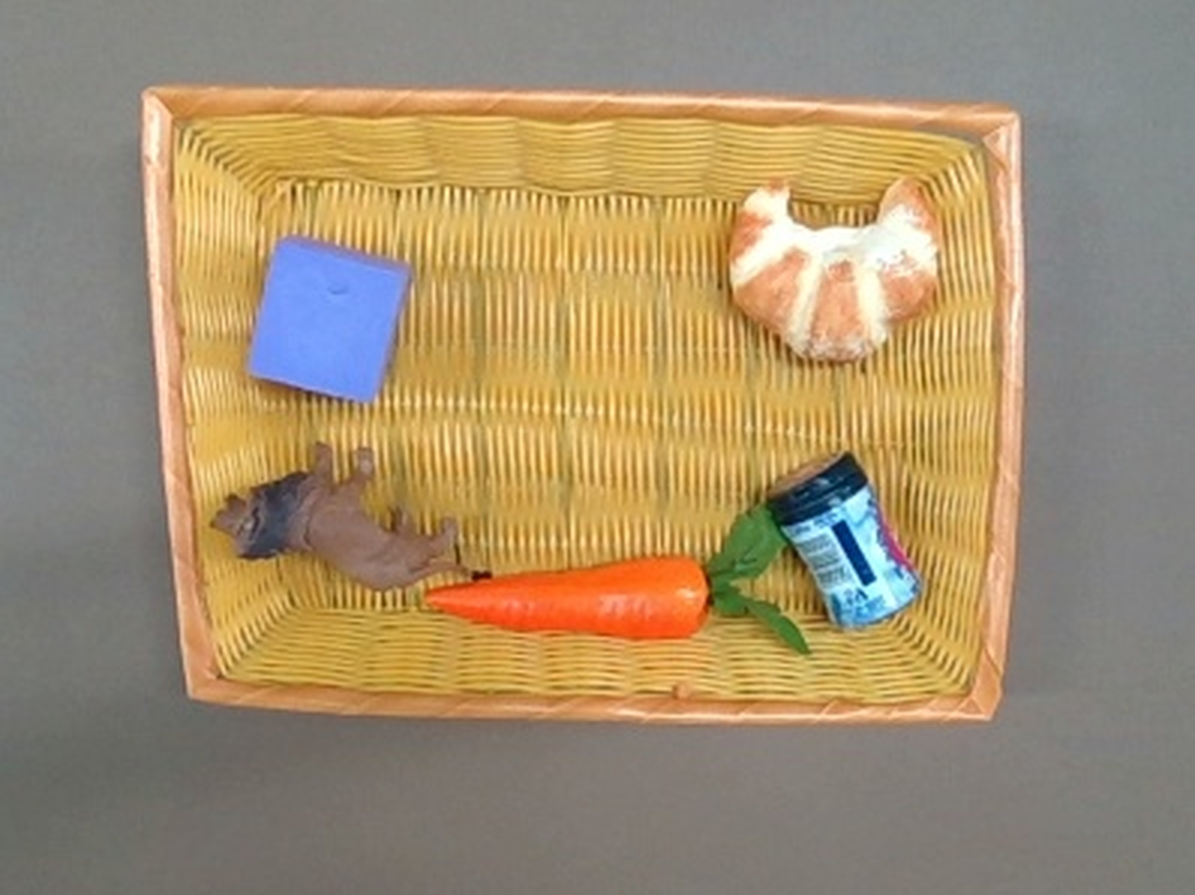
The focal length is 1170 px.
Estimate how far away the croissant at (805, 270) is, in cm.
54.3
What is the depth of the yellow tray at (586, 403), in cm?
53.8
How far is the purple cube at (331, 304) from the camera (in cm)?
52.8
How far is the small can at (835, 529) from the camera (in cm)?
56.8
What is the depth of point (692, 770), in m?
0.62
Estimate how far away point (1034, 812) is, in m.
0.63
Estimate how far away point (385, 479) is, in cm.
60.0
